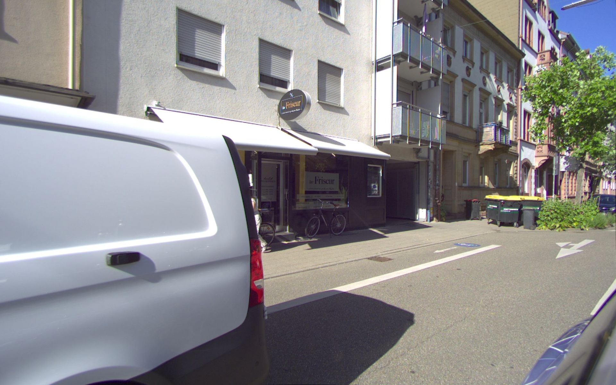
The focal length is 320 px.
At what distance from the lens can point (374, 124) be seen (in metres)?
11.9

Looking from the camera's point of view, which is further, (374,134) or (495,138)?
(495,138)

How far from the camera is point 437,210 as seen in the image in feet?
49.9

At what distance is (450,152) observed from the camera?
55.3ft

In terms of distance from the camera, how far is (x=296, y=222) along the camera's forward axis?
9.77 metres

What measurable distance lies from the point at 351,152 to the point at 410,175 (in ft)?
24.2

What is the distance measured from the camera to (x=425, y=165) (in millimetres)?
14933

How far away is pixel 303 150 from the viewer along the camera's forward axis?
295 inches

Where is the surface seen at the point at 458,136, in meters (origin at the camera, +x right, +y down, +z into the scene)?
(7.86, -2.54, 16.22)

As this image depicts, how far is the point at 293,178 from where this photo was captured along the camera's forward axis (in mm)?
9811

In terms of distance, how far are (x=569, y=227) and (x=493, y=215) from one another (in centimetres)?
277

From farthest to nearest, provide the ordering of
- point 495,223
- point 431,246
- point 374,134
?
point 495,223, point 374,134, point 431,246

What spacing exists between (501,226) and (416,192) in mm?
3796

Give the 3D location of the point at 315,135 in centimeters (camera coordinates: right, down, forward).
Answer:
(35, -151, 940)

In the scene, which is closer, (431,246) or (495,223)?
(431,246)

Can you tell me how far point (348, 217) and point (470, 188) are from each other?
395 inches

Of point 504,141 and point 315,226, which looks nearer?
point 315,226

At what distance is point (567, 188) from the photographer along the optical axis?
32502mm

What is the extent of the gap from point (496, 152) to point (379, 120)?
1190cm

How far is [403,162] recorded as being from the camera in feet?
52.5

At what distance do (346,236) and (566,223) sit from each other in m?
10.3

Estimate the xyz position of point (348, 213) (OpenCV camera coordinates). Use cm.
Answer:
(158, 84, 1130)

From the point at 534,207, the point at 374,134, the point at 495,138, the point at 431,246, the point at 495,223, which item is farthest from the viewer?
the point at 495,138
